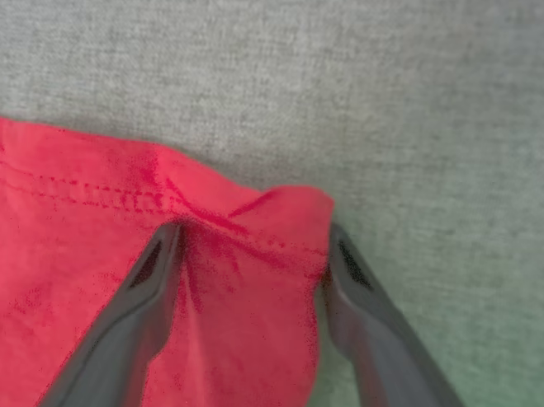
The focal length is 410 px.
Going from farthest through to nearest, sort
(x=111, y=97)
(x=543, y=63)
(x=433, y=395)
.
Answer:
1. (x=111, y=97)
2. (x=543, y=63)
3. (x=433, y=395)

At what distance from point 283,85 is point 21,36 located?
8.6 cm

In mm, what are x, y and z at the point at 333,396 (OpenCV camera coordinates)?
(15, 48, 99)

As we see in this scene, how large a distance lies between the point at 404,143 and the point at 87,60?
9.2 cm

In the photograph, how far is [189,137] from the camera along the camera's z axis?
11.0 cm

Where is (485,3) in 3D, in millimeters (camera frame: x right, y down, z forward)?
(48, -45, 93)

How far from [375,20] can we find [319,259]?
0.192 ft

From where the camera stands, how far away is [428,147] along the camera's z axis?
0.097 m

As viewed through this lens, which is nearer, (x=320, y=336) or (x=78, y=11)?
(x=320, y=336)

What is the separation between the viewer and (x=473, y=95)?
0.094 m

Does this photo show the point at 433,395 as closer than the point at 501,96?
Yes

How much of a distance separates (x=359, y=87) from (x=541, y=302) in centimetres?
6.4

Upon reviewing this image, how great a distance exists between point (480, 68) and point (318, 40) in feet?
0.123

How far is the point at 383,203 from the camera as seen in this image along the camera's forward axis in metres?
0.100

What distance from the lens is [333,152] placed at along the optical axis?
0.102 metres

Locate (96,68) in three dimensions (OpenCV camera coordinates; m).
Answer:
(-0.052, -0.040, 0.115)

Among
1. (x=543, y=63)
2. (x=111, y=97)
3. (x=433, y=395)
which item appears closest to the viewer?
(x=433, y=395)

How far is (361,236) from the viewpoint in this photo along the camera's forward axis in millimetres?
101

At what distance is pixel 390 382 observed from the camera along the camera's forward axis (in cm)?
7.0

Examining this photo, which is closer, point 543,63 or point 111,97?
point 543,63

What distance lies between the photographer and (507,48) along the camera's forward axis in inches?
3.65

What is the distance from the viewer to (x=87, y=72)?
0.116 m
